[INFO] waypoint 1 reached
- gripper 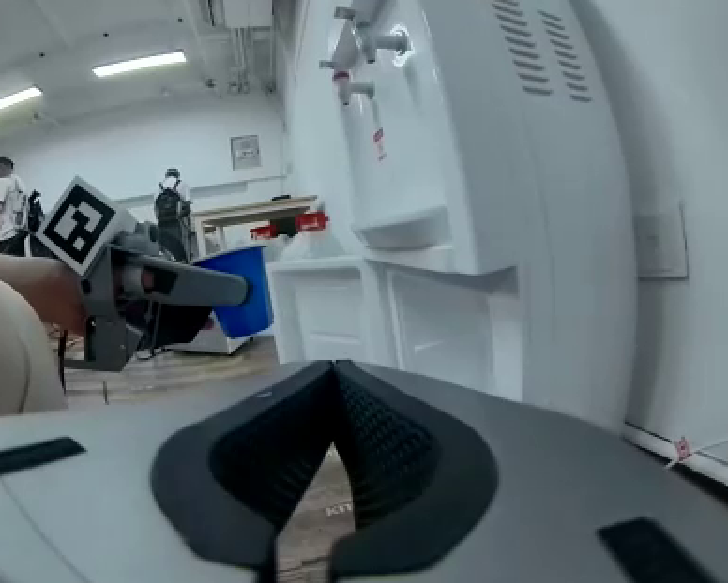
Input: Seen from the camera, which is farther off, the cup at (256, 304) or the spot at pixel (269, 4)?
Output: the spot at pixel (269, 4)
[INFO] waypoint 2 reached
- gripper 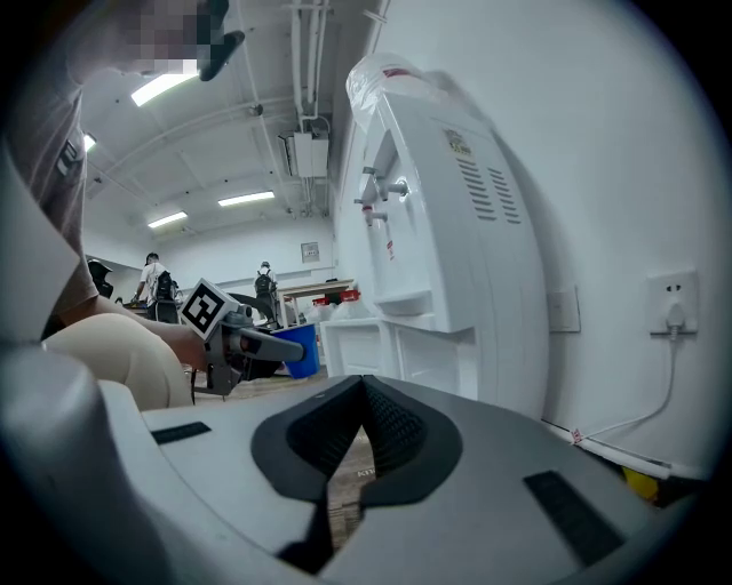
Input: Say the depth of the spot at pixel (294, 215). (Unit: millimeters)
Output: about 4464 millimetres
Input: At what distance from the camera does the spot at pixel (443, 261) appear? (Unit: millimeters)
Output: about 202 millimetres
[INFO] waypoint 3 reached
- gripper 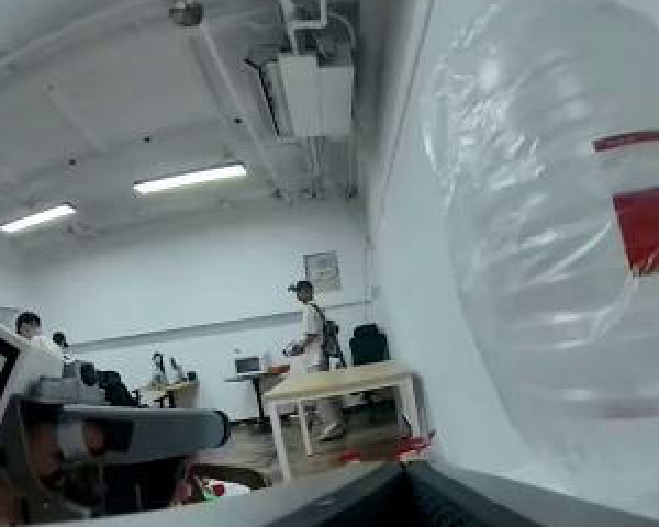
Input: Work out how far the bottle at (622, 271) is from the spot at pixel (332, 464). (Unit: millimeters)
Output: about 2935 millimetres
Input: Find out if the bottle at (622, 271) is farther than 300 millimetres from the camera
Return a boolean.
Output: false
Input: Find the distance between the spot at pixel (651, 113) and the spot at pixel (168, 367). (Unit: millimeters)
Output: about 5372 millimetres
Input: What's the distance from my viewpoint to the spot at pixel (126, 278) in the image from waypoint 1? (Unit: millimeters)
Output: about 190 millimetres
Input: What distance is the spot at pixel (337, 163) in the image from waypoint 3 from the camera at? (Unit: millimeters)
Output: about 4290 millimetres
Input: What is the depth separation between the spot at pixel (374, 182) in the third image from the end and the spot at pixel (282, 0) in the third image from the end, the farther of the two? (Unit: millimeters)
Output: about 1486 millimetres
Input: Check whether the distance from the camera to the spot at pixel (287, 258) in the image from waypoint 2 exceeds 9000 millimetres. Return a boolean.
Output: false
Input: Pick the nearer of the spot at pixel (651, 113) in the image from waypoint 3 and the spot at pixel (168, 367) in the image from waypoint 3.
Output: the spot at pixel (651, 113) in the image from waypoint 3
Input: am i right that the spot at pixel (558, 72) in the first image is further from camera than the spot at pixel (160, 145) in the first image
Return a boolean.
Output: false
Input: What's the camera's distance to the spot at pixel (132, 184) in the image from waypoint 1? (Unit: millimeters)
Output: about 3518 millimetres
